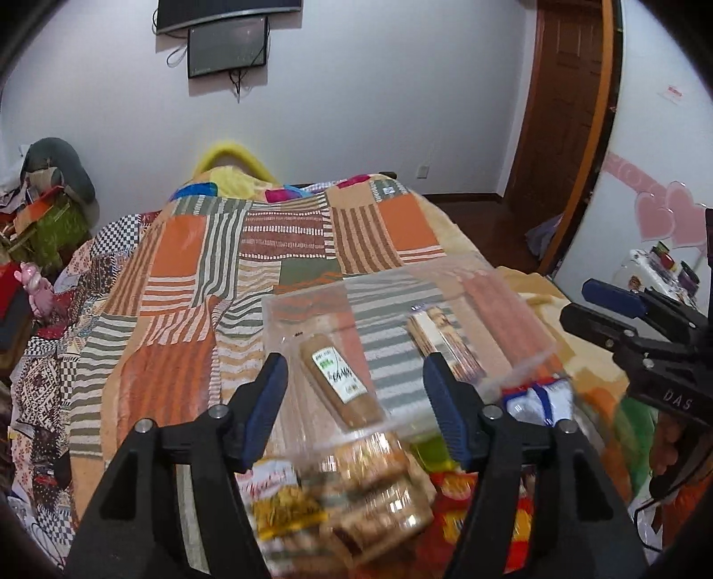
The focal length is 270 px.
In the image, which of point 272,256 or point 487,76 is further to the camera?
point 487,76

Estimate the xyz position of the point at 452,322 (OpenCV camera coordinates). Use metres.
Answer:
(0.117, 0.043, 0.324)

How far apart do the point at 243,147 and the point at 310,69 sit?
22.05 inches

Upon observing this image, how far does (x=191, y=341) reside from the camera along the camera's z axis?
33.3 cm

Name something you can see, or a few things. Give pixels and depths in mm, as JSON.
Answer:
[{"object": "cookie tray", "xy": [374, 495], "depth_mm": 148}]

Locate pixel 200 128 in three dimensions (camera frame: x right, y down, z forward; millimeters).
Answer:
(-821, -833, 1076)

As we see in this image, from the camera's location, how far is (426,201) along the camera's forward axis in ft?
2.153

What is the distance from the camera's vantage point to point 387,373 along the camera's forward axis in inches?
10.97

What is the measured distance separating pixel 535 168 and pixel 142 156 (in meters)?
2.621

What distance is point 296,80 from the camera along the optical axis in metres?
1.099

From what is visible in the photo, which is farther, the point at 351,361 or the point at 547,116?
the point at 547,116

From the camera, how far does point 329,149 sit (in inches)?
57.10

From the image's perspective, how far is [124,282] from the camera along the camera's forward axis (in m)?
0.434

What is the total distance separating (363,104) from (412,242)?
1.208 m

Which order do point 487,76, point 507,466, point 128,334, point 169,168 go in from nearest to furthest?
1. point 507,466
2. point 128,334
3. point 169,168
4. point 487,76

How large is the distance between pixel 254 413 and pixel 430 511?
150mm

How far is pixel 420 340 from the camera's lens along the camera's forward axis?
29.2 cm

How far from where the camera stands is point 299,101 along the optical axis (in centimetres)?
119.0
